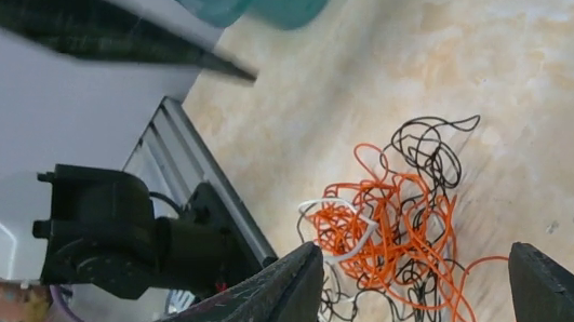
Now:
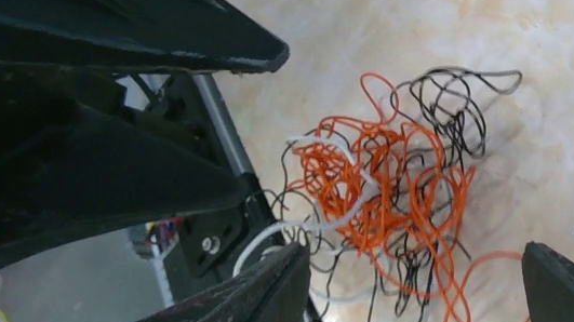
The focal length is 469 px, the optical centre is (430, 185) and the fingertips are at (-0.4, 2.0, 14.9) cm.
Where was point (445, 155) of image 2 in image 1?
[431, 192]
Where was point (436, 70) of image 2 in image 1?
[410, 122]
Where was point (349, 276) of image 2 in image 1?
[369, 320]
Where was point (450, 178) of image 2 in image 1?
[439, 212]
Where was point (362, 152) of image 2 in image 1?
[363, 205]
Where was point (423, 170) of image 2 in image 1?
[414, 206]
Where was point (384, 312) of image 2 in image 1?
out of view
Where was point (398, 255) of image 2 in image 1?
[406, 280]
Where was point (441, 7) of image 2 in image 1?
[410, 84]
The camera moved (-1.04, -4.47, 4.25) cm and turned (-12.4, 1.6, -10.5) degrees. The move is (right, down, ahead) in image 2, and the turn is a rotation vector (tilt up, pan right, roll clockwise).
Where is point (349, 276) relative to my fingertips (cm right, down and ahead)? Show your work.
In image 1: (369, 320)
Lens distortion: small
Corrected for the turn = (369, 320) rotated by (12.4, -1.6, 10.5) degrees = (344, 202)
Shift in y = 202 - 276 = -74 px
Pixels from centre = 202 - 185 = 17 px
Depth = (focal length · move down - pixels from centre · move ahead) / shift = (469 · (-4.47) - 17 · 4.25) / (-74) = (-2096.43 - 72.25) / (-74) = -2168.68 / (-74) = 29.3 cm
Right of the camera = (x - centre x) · depth / focal length = (349 - 430) · 29.3 / 469 = -5.1 cm
Down from the camera = (y - centre y) · depth / focal length = (276 - 185) · 29.3 / 469 = 5.7 cm
From the fingertips = (right, down, depth) - fingertips = (-5.1, 5.7, 29.3) - (-0.4, 2.0, 14.9) = (-4.7, 3.7, 14.4) cm
Would the fingertips close on that exact spot? no
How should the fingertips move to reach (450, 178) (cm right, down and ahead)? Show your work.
In image 1: (439, 212)
Lens distortion: small
Corrected for the turn = (439, 212) rotated by (12.4, -1.6, 10.5) degrees = (430, 110)
Shift in y = 110 - 178 = -68 px
Pixels from centre = 110 - 185 = -75 px
Depth = (focal length · move down - pixels from centre · move ahead) / shift = (469 · (-4.47) - (-75) · 4.25) / (-68) = (-2096.43 - (-318.75)) / (-68) = -1777.68 / (-68) = 26.1 cm
Right of the camera = (x - centre x) · depth / focal length = (450 - 430) · 26.1 / 469 = 1.1 cm
Down from the camera = (y - centre y) · depth / focal length = (178 - 185) · 26.1 / 469 = -0.4 cm
From the fingertips = (right, down, depth) - fingertips = (1.1, -0.4, 26.1) - (-0.4, 2.0, 14.9) = (1.5, -2.4, 11.2) cm
Would the fingertips close on that exact spot? no
